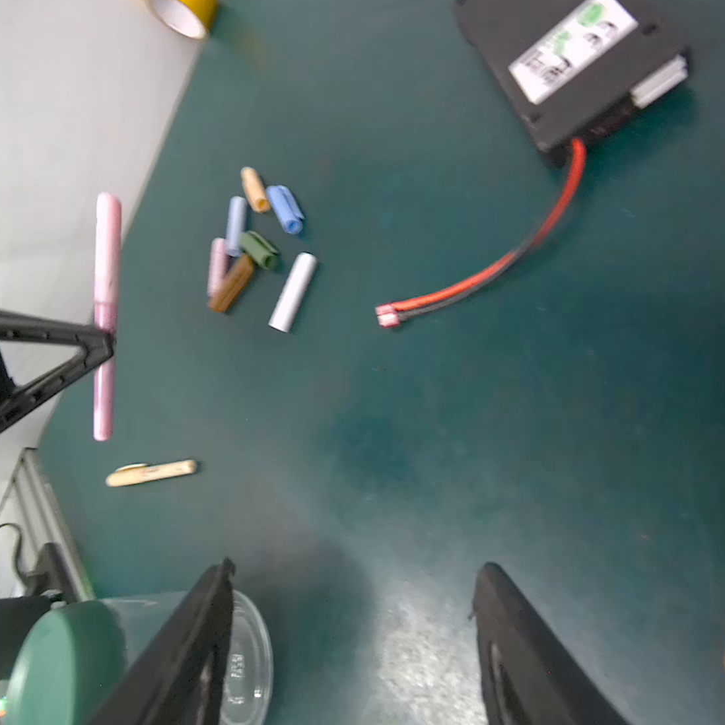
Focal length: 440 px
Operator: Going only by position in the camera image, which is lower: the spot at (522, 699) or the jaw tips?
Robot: The spot at (522, 699) is lower in the camera image.
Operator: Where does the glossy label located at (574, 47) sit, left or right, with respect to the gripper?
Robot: The glossy label located at (574, 47)? right.
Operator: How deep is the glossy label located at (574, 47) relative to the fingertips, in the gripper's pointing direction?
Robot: Roughly 193mm.
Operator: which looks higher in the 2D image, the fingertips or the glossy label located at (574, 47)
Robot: In the 2D image, the glossy label located at (574, 47) appears higher than the fingertips.
